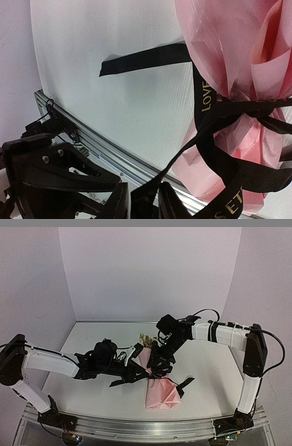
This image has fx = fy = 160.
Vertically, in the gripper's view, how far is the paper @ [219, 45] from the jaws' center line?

0.085 meters up

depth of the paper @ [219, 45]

0.099 meters

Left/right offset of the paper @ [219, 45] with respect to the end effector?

0.054 meters to the right

